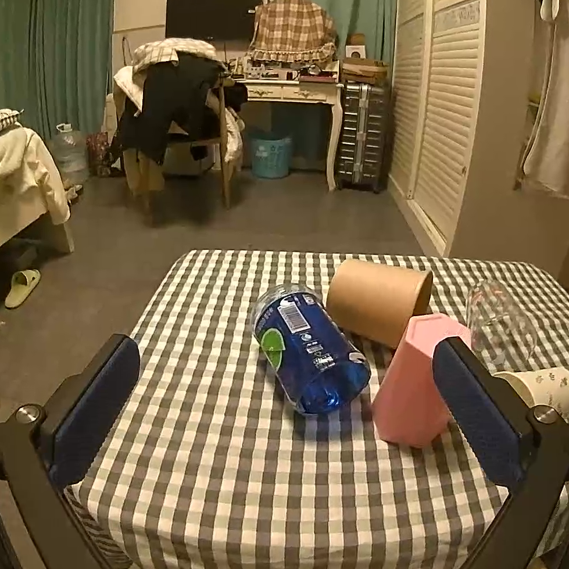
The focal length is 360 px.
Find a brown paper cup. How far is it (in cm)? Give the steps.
Pixel: (371, 301)
Endpoints: (370, 339), (384, 265)
Size in pixels = √((384 - 370)² + (339 - 265)²) = 75 px
Physical size ≈ 7.2 cm
Distance from the camera = focal length × physical size / size in pixels = 360 × 7.2 / 75 = 34.6 cm
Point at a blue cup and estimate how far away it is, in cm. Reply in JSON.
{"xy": [319, 370], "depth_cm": 24.5}
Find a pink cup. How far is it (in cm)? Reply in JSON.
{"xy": [410, 412], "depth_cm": 22.5}
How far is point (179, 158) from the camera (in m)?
2.340
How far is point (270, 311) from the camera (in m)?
0.306
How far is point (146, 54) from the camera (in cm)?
138.7
